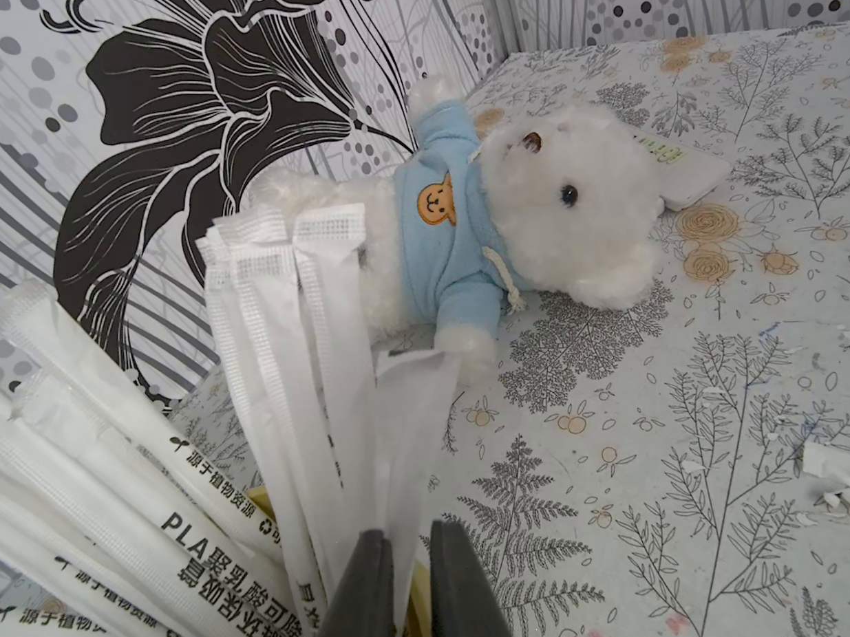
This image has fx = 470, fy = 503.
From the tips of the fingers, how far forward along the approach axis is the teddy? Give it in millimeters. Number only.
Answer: 219
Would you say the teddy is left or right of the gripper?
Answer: right
